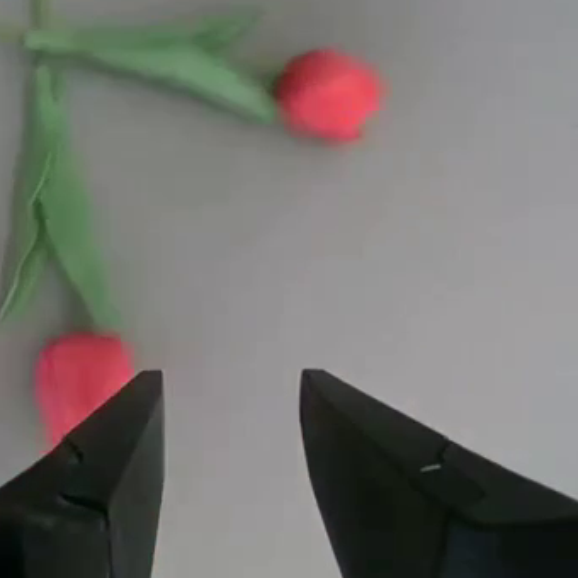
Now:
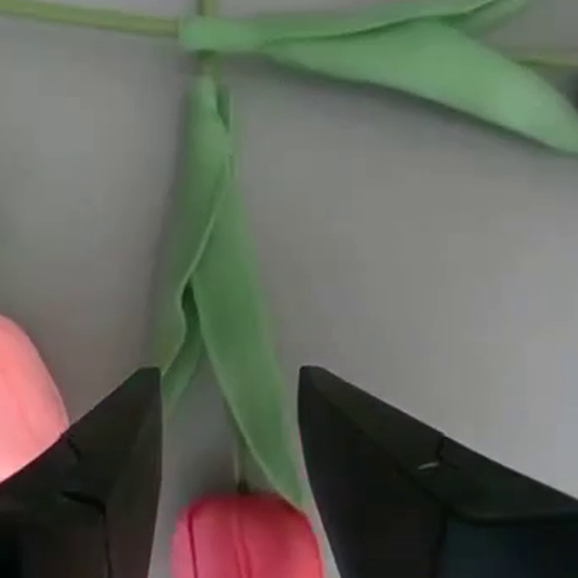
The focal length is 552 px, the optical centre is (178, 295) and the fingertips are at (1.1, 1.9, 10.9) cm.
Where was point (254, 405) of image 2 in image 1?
[88, 275]
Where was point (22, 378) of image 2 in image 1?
out of view
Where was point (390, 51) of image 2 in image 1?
[159, 56]
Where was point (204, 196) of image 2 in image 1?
[45, 143]
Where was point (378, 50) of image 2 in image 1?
[152, 55]
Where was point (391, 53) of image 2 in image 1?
[160, 58]
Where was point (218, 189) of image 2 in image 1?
[55, 139]
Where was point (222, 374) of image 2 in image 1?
[66, 257]
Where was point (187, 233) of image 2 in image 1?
[34, 167]
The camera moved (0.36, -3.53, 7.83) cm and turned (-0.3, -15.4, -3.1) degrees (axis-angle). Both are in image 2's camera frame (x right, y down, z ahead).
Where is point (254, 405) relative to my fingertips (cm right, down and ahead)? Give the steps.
In image 1: (88, 275)
Lens distortion: small
Without the rotation = (88, 275) rotated by (0.3, 15.4, 3.1) degrees = (239, 271)
Parallax in y = 271 - 405 = -134 px
Pixels from centre = 271 - 295 = -24 px
Depth = (focal length * move down - pixels from centre * move ahead) / parallax = (552 * (-3.53) - (-24) * 7.83) / (-134) = (-1948.56 - (-187.92)) / (-134) = -1760.64 / (-134) = 13.1 cm
Right of the camera = (x - centre x) * depth / focal length = (254 - 178) * 13.1 / 552 = 1.8 cm
Down from the camera = (y - centre y) * depth / focal length = (405 - 295) * 13.1 / 552 = 2.6 cm
From the fingertips = (right, down, depth) - fingertips = (1.8, 2.6, 13.1) - (1.1, 1.9, 10.9) = (0.7, 0.7, 2.2) cm
Would closing now pinch that exact spot? no
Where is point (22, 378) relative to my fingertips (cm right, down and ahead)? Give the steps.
In image 1: out of view, so can't triangulate
Depth by eye ≈ 13.3 cm
Right of the camera = (x - centre x) * depth / focal length = (22 - 178) * 13.3 / 552 = -3.8 cm
Down from the camera = (y - centre y) * depth / focal length = (378 - 295) * 13.3 / 552 = 2.0 cm
From the fingertips = (right, down, depth) - fingertips = (-3.8, 2.0, 13.3) - (1.1, 1.9, 10.9) = (-4.9, 0.1, 2.4) cm
Would closing now pinch that exact spot? no
